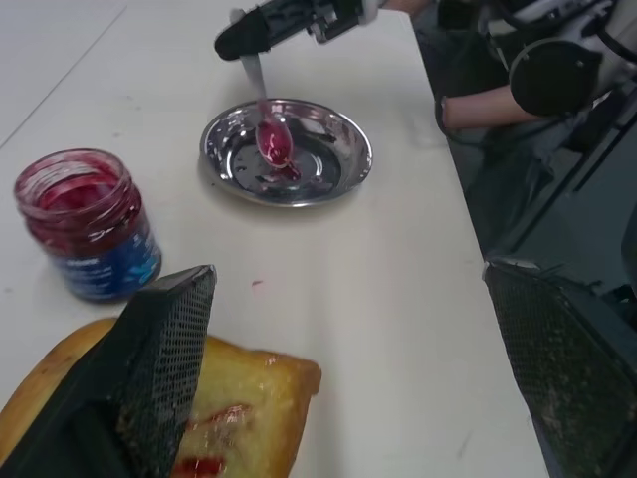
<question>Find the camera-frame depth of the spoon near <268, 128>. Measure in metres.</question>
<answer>0.326</answer>
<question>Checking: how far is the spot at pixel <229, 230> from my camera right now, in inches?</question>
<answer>11.5</answer>
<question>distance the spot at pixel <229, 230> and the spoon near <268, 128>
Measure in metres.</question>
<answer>0.095</answer>
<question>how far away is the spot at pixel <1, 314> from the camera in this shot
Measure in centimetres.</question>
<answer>23.4</answer>
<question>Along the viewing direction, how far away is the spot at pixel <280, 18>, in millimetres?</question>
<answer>295</answer>
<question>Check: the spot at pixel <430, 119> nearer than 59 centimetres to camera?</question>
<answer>yes</answer>
